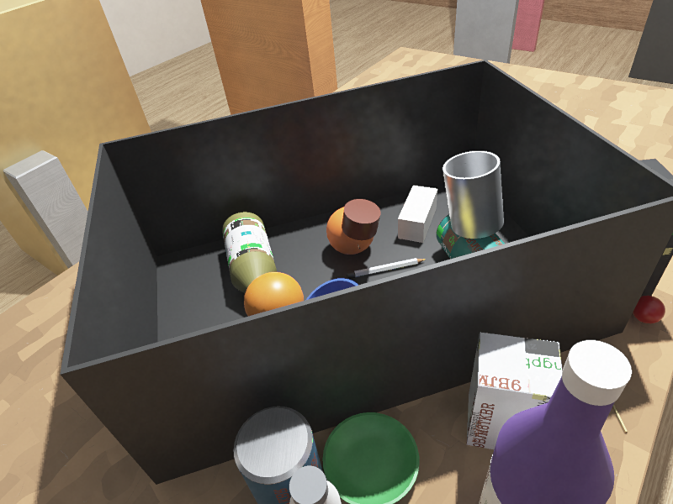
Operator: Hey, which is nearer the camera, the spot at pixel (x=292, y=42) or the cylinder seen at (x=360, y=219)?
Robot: the cylinder seen at (x=360, y=219)
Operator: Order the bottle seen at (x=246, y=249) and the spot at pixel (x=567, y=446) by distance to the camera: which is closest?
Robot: the spot at pixel (x=567, y=446)
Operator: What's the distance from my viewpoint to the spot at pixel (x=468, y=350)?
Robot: about 21.1 in
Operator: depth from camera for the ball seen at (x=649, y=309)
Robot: about 23.7 in
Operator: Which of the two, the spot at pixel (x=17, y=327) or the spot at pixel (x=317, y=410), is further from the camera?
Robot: the spot at pixel (x=17, y=327)
